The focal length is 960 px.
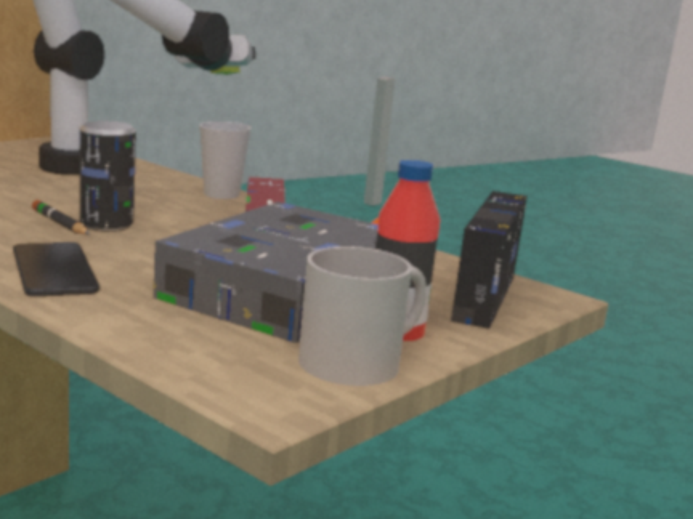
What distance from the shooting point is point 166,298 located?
917 mm

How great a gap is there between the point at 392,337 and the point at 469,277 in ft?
0.558

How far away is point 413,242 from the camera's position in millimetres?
857

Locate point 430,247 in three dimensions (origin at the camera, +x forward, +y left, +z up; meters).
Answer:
(0.867, -0.074, 0.010)

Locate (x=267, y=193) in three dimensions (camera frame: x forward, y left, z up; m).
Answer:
(1.220, 0.101, 0.085)

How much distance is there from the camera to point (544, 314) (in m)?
0.993

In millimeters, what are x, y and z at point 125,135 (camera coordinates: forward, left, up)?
(1094, 254, 144)

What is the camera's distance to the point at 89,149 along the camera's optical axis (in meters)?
1.090

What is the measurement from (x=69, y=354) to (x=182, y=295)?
0.133 meters

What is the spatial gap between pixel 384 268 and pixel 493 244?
5.26 inches

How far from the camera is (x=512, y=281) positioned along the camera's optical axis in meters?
1.088

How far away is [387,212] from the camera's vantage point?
0.863m

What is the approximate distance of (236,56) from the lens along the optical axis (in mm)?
1550

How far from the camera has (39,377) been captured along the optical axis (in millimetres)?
1734

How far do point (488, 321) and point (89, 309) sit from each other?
0.379 metres

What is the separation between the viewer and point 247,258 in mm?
881
